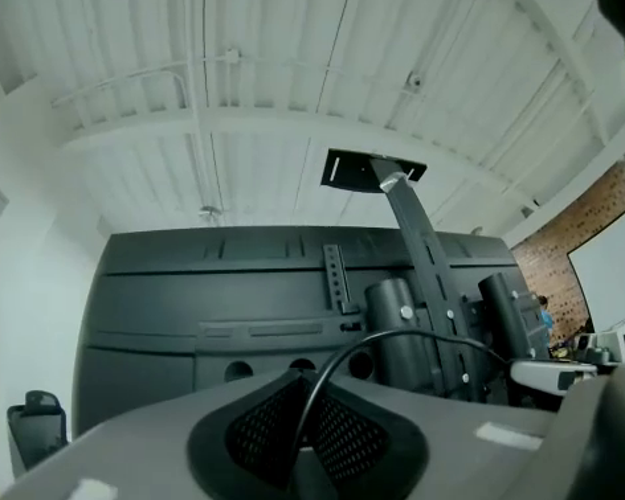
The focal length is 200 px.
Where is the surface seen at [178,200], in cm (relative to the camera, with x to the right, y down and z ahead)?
(-132.7, -52.8, 174.1)

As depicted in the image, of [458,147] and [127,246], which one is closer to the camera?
[127,246]

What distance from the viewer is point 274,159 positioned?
1.601 metres

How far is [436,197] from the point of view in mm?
2195

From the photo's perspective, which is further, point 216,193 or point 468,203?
point 468,203

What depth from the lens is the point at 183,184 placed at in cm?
161.0

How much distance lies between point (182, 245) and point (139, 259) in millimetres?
93

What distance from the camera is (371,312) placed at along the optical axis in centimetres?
21.1

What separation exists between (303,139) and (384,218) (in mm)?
1462

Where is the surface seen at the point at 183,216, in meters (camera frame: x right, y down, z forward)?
(-1.397, -0.398, 1.933)

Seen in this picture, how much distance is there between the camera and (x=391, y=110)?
1337 mm

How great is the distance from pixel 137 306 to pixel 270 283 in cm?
24.1

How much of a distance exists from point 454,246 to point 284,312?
18.85 inches

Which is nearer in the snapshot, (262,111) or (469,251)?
(469,251)

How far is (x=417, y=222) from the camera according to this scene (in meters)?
0.331

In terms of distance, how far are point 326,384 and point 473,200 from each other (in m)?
3.125

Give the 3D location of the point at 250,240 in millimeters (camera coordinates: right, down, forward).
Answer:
(-122, -21, 388)

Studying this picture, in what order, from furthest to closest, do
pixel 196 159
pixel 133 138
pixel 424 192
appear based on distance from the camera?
pixel 424 192 → pixel 196 159 → pixel 133 138

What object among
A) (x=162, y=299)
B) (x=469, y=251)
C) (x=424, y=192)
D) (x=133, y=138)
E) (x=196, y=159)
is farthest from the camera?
(x=424, y=192)

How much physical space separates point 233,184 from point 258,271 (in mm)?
1672

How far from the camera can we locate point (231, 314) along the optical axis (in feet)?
0.936

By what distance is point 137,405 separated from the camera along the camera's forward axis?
0.176 m

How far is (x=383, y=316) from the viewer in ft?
0.640
